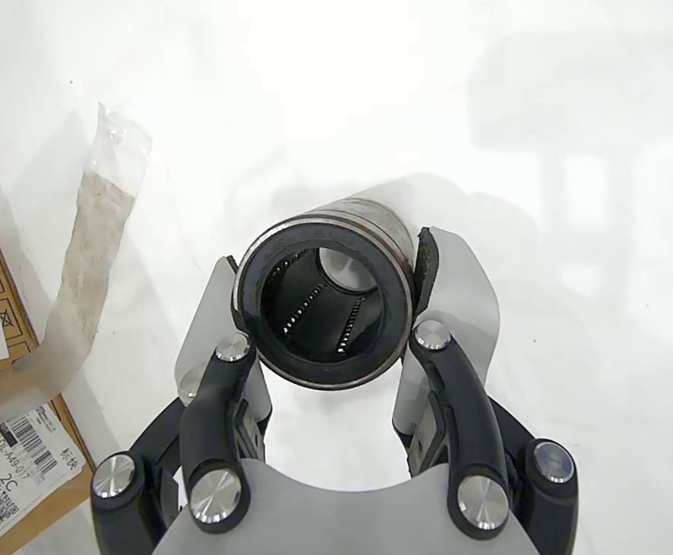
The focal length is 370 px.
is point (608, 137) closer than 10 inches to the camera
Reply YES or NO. YES
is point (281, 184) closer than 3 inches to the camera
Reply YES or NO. NO
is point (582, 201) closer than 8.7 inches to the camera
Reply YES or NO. YES
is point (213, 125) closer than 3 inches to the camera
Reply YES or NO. NO
